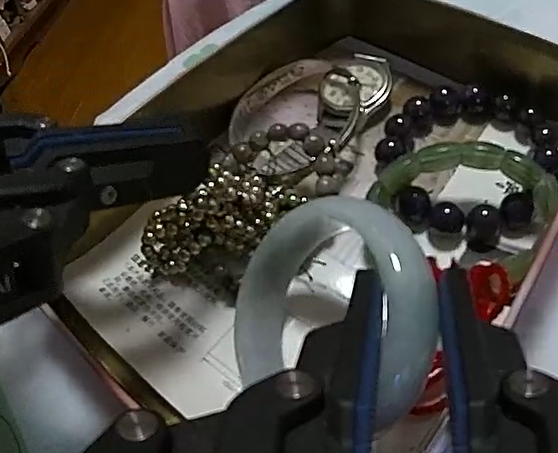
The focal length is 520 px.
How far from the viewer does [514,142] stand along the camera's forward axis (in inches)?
8.13

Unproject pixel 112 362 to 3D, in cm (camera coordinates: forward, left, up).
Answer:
(16.5, 5.8, -4.7)

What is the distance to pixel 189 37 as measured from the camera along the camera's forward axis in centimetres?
86.5

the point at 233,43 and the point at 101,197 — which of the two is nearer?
the point at 101,197

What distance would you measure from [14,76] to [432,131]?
1.705 meters

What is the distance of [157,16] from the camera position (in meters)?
1.577

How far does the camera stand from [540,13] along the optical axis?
0.253m

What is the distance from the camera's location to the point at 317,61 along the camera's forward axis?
0.236m

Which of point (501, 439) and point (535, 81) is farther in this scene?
point (535, 81)

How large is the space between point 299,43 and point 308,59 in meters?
0.014

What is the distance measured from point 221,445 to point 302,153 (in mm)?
140

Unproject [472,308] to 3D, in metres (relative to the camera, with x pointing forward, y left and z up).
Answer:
(0.100, -0.039, -0.018)

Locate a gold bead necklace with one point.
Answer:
(207, 213)

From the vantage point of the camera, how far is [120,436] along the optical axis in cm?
7.5

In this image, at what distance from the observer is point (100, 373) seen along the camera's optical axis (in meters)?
0.134

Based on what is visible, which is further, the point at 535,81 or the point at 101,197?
the point at 535,81

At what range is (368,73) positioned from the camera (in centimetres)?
23.1

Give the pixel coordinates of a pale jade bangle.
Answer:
(287, 280)

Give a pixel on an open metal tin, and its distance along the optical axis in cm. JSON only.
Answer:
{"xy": [488, 54], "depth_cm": 20.3}

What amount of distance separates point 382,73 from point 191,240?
0.119 m
